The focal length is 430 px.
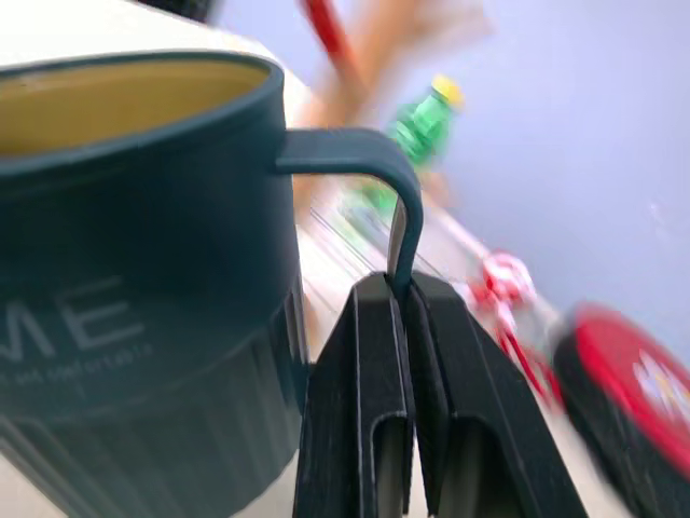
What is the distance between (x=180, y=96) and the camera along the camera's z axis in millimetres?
108

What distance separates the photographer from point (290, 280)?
9.3 centimetres

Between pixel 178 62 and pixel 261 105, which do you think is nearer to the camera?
pixel 261 105

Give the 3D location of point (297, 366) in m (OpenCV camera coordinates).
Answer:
(-0.010, 0.026, 0.104)

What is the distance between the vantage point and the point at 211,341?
0.077 meters

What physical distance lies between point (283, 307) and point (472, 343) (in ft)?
0.132

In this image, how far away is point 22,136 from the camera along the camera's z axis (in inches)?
4.08

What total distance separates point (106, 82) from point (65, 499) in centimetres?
9.7

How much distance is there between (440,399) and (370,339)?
0.014m

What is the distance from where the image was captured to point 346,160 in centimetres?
7.6

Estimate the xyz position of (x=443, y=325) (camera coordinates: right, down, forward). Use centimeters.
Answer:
(1.7, 1.1, 7.1)

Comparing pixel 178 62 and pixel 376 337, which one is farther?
pixel 178 62

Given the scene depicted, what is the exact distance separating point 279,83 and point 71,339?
5.6 cm

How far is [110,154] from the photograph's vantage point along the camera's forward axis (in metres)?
0.056

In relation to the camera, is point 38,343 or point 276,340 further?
point 276,340

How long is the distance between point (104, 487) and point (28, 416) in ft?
0.082

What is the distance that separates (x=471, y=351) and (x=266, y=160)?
47 mm

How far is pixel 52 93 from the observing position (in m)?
0.101

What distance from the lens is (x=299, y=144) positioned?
0.266 feet

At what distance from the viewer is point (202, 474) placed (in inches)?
3.82

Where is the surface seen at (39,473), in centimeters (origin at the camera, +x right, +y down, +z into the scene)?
(-6.3, 4.5, 8.8)
